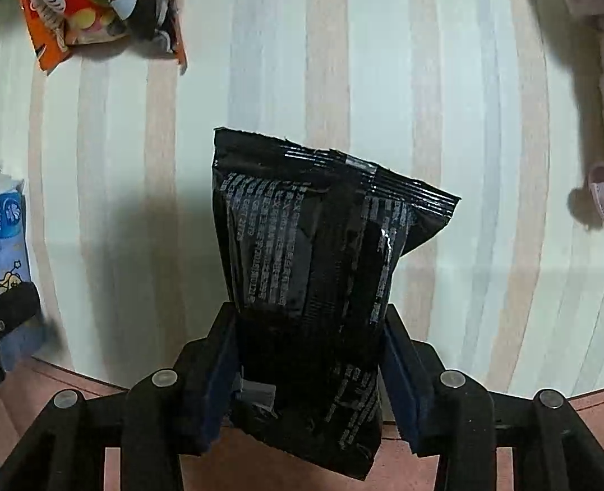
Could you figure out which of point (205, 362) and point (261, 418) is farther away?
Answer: point (261, 418)
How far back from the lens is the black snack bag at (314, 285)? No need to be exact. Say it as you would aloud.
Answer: ten centimetres
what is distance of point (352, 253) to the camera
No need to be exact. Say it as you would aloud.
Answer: nine centimetres
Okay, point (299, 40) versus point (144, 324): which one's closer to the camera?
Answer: point (299, 40)
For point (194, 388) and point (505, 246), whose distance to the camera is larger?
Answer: point (505, 246)
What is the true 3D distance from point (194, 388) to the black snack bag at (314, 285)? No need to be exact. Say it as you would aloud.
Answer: four centimetres
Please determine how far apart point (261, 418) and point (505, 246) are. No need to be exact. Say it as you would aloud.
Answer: twelve centimetres
